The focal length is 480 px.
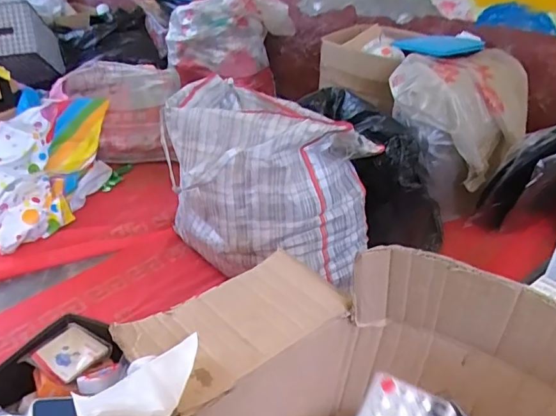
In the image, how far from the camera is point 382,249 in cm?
55.9

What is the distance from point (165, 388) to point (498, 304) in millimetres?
372

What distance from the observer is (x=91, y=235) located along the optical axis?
4.325ft

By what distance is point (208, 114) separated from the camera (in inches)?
38.33

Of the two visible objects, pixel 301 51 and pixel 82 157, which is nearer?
pixel 82 157

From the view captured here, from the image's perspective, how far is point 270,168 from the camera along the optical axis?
914 mm

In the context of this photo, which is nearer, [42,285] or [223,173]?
[223,173]

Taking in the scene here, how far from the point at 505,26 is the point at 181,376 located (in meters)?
1.593

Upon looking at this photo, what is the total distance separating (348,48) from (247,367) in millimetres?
1312

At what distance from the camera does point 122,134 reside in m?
1.693

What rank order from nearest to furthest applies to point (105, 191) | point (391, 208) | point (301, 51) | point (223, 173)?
point (223, 173)
point (391, 208)
point (105, 191)
point (301, 51)

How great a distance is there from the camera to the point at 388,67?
5.175 ft

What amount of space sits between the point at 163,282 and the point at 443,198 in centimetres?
89.3

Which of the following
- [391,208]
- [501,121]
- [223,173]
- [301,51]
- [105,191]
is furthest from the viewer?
[301,51]

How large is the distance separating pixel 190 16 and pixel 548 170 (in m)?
1.316

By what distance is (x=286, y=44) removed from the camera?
2061mm

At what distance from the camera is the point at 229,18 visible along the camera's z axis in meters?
1.758

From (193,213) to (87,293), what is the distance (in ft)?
1.103

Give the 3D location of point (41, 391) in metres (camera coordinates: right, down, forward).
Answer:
(-0.371, 0.288, 0.740)

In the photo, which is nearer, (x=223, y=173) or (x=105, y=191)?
(x=223, y=173)

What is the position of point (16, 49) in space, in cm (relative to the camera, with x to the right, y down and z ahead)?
(-114.7, -69.7, 208.7)

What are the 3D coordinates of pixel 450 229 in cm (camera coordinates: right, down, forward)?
(53.3, 6.7, 149.2)

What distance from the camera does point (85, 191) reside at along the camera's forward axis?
1.519 meters
